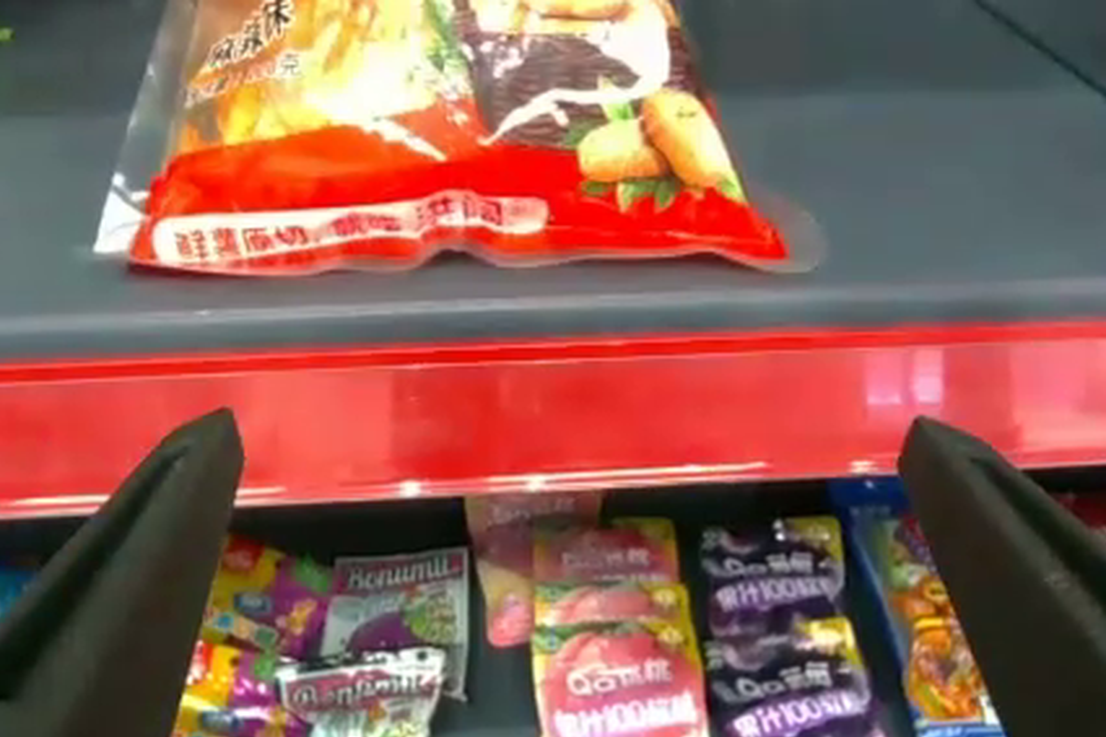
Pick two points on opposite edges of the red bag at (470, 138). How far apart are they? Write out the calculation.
Physical size ≈ 16.4 cm
Edges: (128, 138), (723, 138)
Size in the image = 723 - 128 = 595 px
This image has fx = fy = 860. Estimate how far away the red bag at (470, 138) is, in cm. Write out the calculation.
Depth = focal length × physical size / size in the image = 860 × 16.4 / 595 = 23.7 cm
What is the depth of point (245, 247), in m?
0.227
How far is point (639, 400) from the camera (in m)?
0.217
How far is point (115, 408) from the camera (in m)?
0.214
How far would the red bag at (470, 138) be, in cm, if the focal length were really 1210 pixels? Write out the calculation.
Depth = focal length × physical size / size in the image = 1210 × 16.4 / 595 = 33.4 cm
